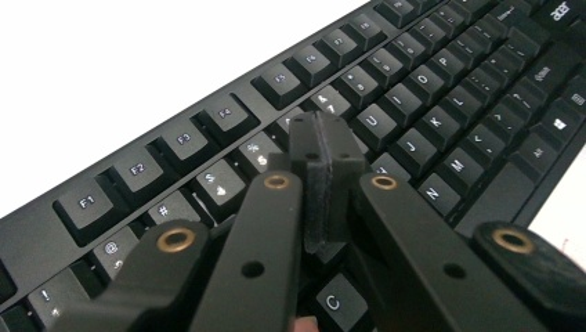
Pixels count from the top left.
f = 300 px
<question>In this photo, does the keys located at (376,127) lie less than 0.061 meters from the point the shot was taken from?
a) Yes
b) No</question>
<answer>b</answer>
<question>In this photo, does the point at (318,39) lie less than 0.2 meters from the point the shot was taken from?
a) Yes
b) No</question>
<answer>a</answer>
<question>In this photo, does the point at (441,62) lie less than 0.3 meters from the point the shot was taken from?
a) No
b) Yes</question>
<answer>b</answer>
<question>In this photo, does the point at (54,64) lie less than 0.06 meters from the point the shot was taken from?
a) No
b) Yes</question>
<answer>a</answer>
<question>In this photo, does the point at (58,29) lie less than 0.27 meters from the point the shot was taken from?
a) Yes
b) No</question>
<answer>a</answer>
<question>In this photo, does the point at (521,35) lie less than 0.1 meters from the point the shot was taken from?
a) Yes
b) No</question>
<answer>b</answer>
